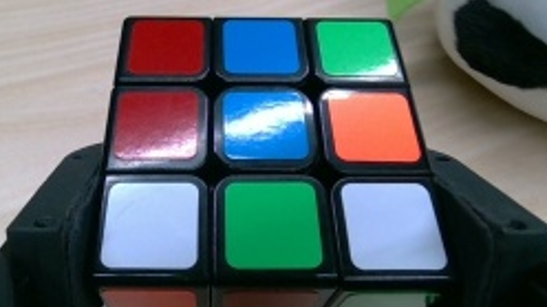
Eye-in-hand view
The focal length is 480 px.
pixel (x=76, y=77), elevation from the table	0.0 cm
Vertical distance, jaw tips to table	6.1 cm
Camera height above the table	15.8 cm
